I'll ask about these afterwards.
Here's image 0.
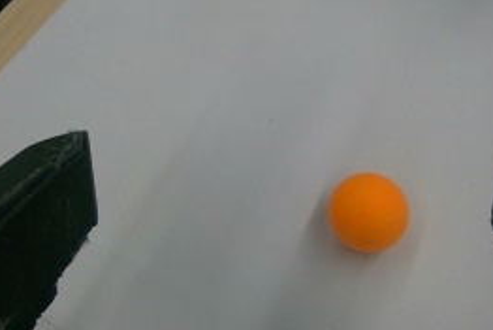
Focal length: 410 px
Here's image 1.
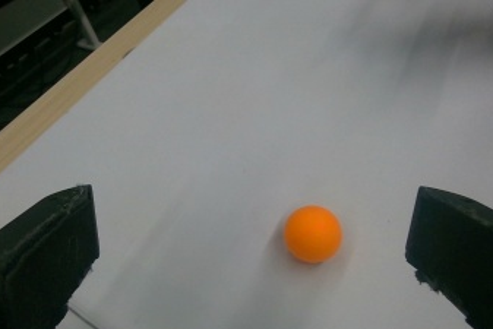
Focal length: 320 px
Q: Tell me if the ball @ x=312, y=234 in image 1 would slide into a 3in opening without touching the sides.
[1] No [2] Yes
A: 2
